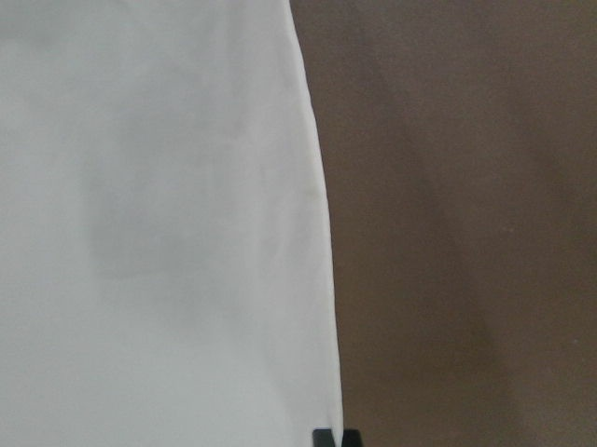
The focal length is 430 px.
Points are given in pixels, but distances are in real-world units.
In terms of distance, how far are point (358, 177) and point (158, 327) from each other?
115mm

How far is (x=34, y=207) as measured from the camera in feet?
0.688

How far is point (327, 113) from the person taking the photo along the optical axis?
0.197m

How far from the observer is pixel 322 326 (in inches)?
7.25

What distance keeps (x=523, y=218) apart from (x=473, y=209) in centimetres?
2.1

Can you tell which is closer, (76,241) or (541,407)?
(541,407)

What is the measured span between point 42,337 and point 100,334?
0.098 ft

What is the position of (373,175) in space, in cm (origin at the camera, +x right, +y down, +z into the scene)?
(3.3, -2.1, 19.3)

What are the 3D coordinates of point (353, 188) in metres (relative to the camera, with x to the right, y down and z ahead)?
(0.024, -0.015, 0.194)

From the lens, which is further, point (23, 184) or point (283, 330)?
point (23, 184)

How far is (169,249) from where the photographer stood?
202 mm

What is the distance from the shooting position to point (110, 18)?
0.208m

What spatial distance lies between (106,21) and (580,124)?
0.728ft

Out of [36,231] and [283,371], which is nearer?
[283,371]

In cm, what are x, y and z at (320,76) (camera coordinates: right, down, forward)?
(0.9, -6.7, 19.7)

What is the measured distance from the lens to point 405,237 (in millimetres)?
190

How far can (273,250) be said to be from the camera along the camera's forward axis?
19.4 centimetres

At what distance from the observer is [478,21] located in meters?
0.190

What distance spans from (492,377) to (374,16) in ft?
0.550

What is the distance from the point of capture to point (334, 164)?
19.5cm

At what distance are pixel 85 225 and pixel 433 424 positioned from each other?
7.19 inches
